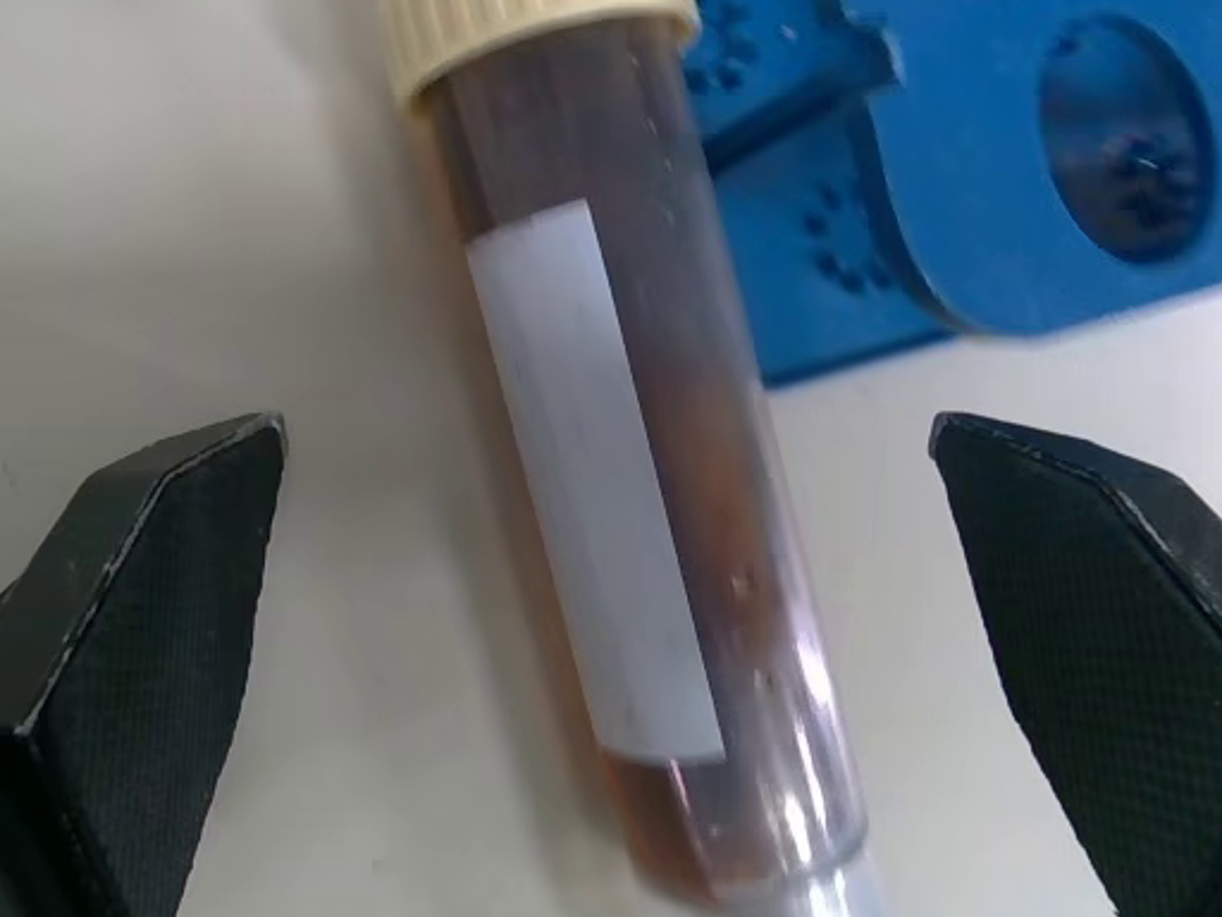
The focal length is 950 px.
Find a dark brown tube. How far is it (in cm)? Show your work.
Position in the image: (602, 481)
Edge pixels: (521, 456), (764, 404)
Size in the image = sqrt((764 - 521)^2 + (456 - 404)^2) = 249 px
Real size ≈ 2.9 cm
Depth = focal length * real size / size in the image = 950 * 2.9 / 249 = 11.1 cm
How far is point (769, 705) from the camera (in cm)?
10.7
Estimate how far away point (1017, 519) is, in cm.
8.4
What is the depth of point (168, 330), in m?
0.105
